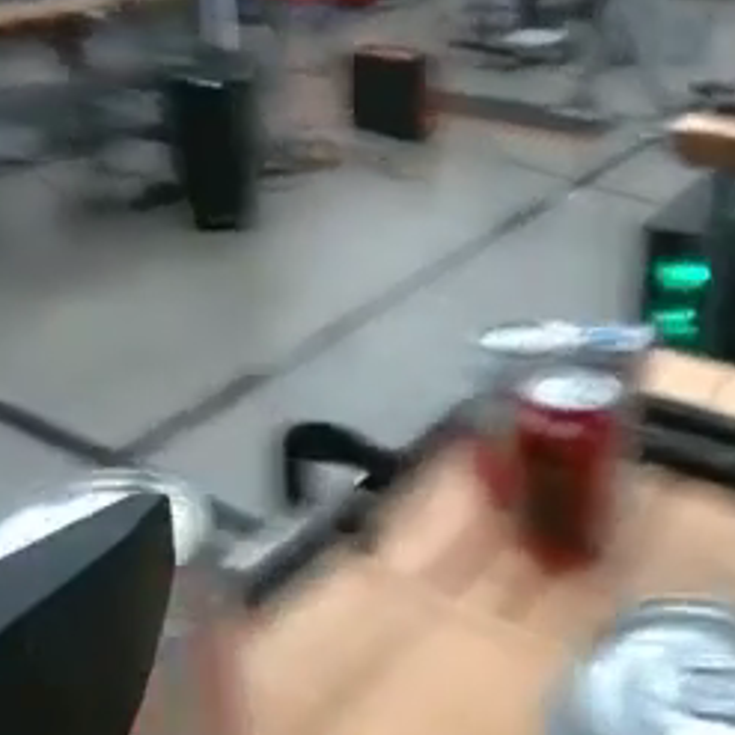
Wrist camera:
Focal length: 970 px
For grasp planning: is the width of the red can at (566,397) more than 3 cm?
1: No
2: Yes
2
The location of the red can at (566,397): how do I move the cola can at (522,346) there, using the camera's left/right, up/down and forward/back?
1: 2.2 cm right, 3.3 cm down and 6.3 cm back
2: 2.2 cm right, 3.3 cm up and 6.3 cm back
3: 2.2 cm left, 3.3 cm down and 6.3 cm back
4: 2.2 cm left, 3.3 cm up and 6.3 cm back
1
